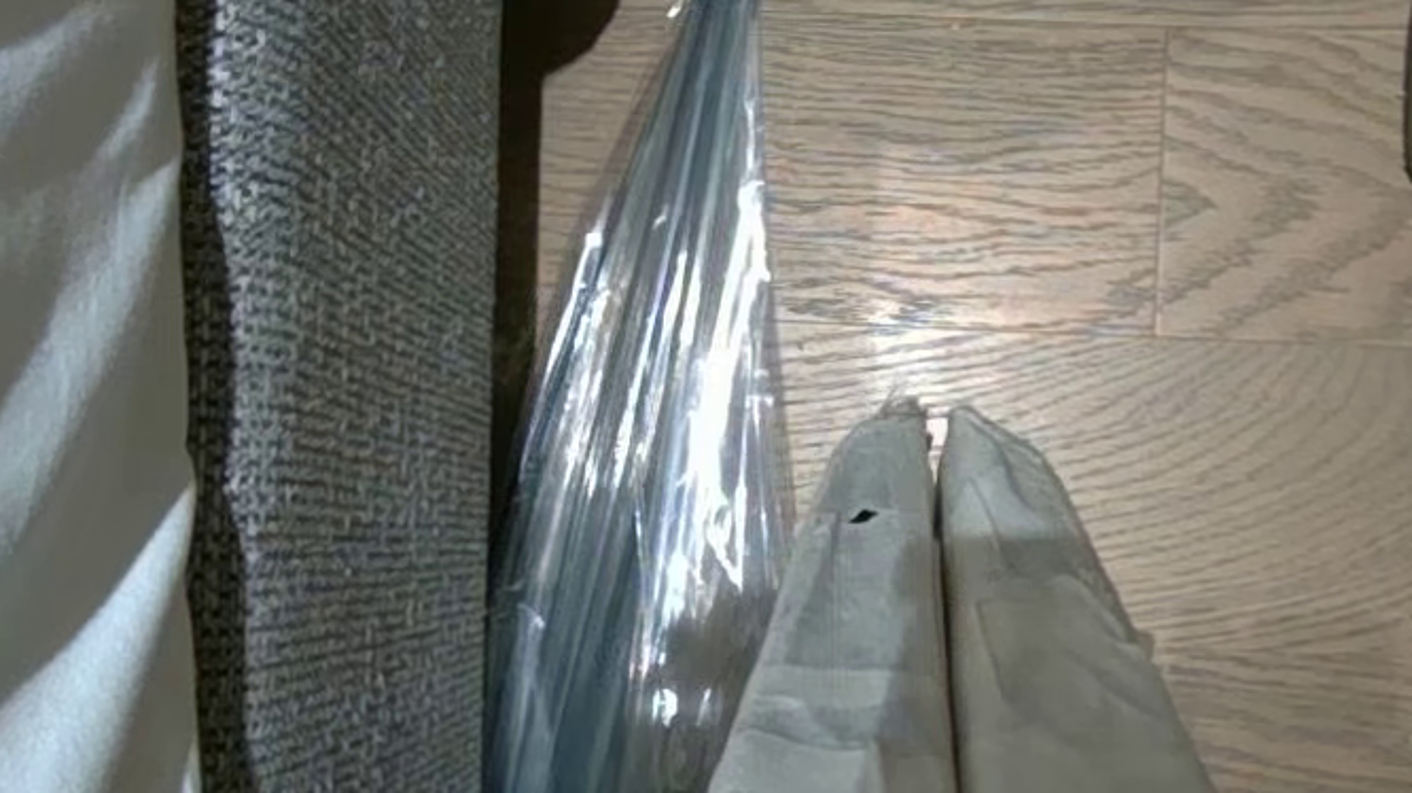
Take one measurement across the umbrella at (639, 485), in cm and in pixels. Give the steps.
True size ≈ 10.9 cm
Edges: (523, 462), (785, 514)
Size in pixels = sqrt((785 - 523)^2 + (514 - 462)^2) = 267 px
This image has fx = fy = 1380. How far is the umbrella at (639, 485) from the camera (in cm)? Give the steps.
Depth = focal length * true size / size in pixels = 1380 * 10.9 / 267 = 56.3 cm
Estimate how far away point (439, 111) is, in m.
0.399
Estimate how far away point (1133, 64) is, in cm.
58.6
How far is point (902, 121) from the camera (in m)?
0.590
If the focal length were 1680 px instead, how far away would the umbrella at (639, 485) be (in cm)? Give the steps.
Depth = focal length * true size / size in pixels = 1680 * 10.9 / 267 = 68.6 cm
